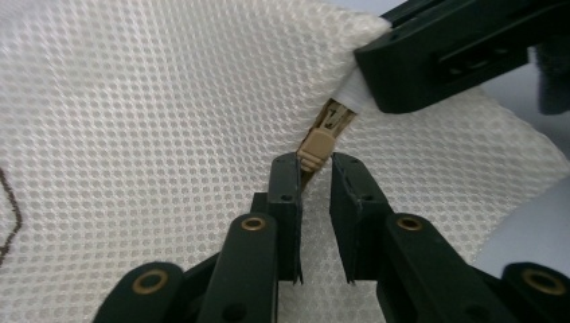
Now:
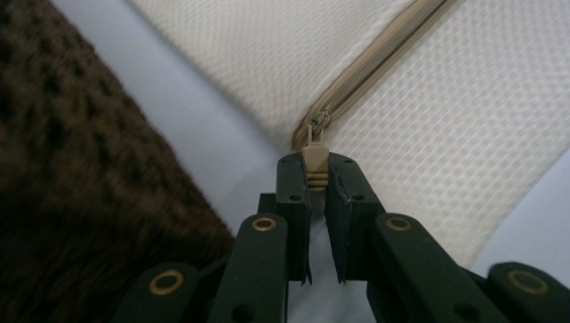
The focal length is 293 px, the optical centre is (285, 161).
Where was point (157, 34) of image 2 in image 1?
out of view
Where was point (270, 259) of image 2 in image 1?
on the gripper
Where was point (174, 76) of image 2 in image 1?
out of view
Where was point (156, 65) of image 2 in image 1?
out of view
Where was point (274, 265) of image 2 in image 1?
on the gripper
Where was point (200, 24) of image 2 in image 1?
out of view
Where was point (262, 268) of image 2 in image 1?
on the gripper
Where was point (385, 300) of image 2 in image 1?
on the gripper
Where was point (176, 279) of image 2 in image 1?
on the gripper
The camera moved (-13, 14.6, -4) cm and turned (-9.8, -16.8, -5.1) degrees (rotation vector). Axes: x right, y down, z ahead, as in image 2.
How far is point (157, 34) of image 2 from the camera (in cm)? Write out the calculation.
Match in image 1: out of view, so can't triangulate
Depth ≈ 16.8 cm
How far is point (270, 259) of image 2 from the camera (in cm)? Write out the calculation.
Match in image 1: it moves with the camera, so can't triangulate
Depth ≈ 5.8 cm
